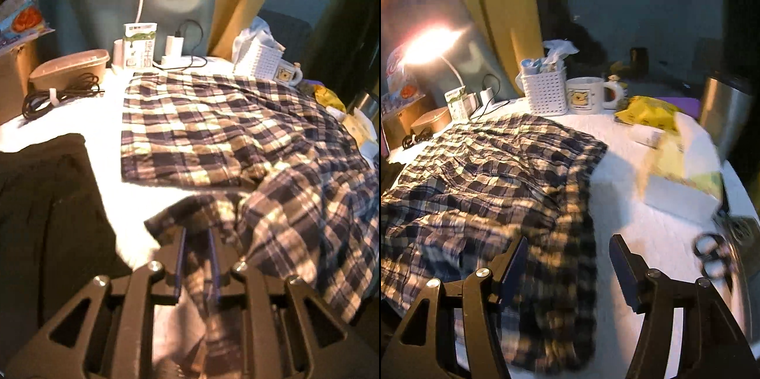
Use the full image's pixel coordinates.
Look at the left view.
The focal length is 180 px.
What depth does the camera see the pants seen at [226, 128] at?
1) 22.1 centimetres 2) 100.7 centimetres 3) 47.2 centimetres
1) 22.1 centimetres
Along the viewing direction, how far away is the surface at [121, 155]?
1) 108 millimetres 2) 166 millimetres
2) 166 millimetres
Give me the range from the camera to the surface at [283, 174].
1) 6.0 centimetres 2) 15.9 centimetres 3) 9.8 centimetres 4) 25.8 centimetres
2) 15.9 centimetres
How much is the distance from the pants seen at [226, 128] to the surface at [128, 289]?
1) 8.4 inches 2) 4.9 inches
1) 8.4 inches
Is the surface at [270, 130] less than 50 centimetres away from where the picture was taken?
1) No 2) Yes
2) Yes
